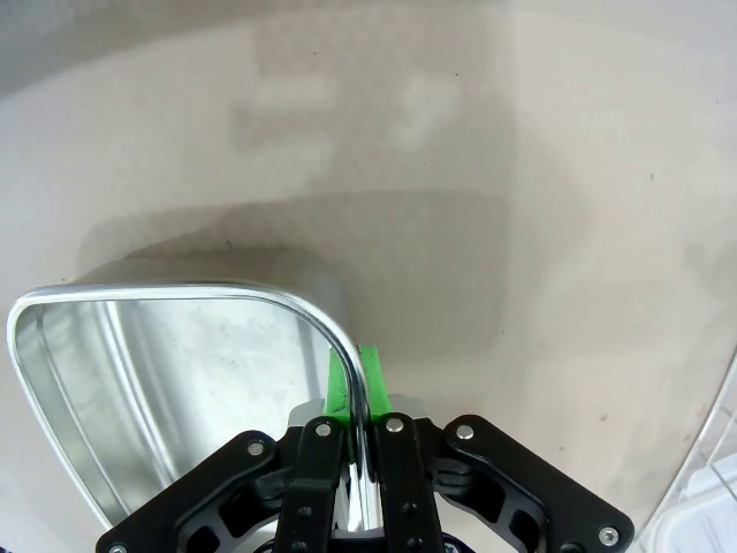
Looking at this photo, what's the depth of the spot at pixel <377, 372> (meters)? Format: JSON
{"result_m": 0.132}
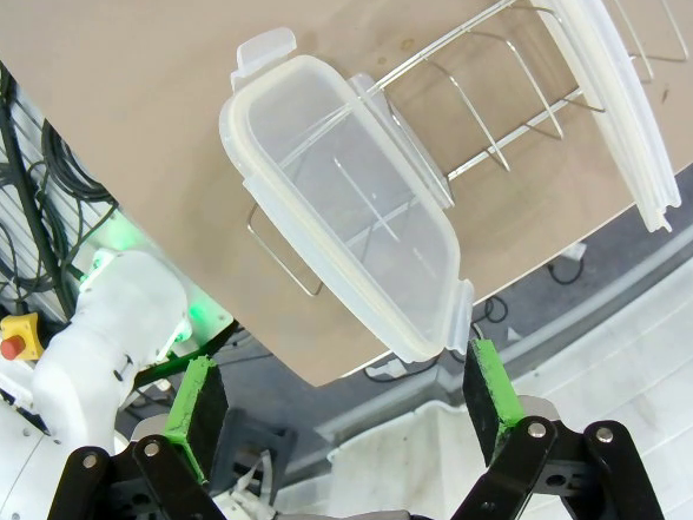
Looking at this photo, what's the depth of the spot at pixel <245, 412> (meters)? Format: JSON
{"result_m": 1.807}
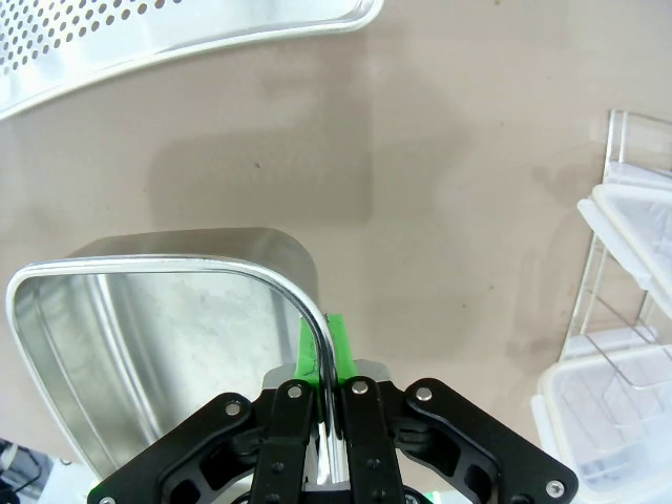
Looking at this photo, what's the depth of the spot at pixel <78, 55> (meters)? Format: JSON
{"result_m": 0.206}
